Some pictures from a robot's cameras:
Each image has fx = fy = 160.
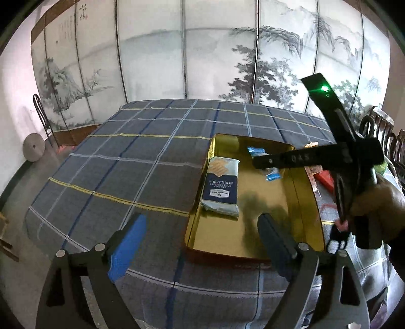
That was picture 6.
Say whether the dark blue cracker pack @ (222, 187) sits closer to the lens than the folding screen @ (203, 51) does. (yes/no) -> Yes
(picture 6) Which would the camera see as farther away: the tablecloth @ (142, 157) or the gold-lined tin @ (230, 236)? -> When the tablecloth @ (142, 157) and the gold-lined tin @ (230, 236) are compared by camera distance, the farther is the tablecloth.
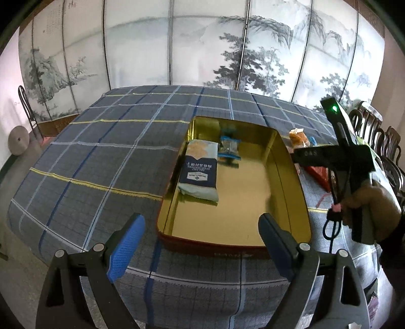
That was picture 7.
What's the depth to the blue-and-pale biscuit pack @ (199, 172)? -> Relative to the camera, the blue-and-pale biscuit pack @ (199, 172) sits at a depth of 9.2 inches.
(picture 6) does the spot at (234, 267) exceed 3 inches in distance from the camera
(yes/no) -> Yes
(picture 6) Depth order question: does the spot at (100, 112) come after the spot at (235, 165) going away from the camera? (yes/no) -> Yes
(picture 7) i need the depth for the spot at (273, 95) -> Seen from the camera, the spot at (273, 95) lies at a depth of 39.9 inches.
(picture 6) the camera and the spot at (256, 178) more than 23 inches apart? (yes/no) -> No
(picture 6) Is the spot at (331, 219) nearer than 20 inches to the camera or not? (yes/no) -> Yes
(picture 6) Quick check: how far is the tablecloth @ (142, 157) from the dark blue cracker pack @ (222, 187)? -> The tablecloth @ (142, 157) and the dark blue cracker pack @ (222, 187) are 7.9 inches apart.
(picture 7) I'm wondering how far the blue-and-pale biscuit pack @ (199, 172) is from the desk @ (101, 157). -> The vector from the desk @ (101, 157) to the blue-and-pale biscuit pack @ (199, 172) has a length of 8.2 inches.
